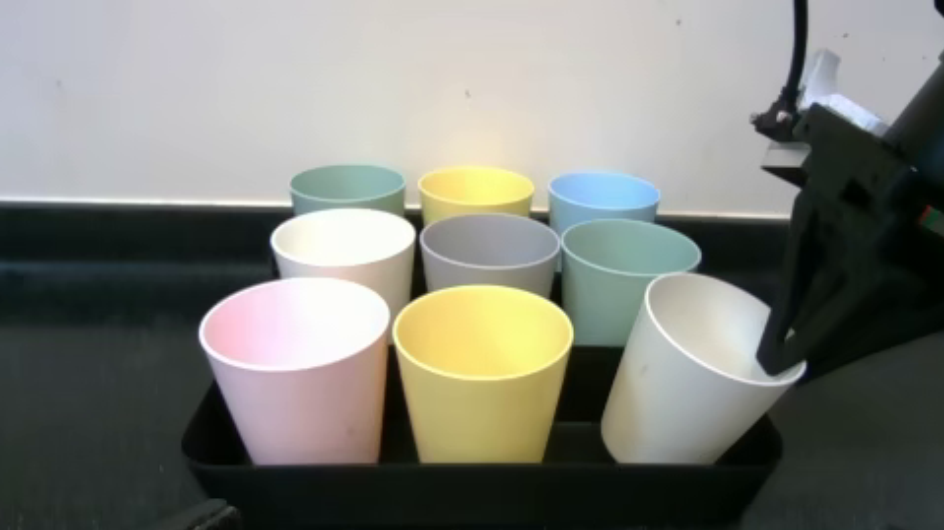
### Imagine arms parked at each side of the frame. Which arm, left or right, would need to stretch less to reach the white cup?
right

### Relative to the white cup, is steering to the right a move away from or toward it?
toward

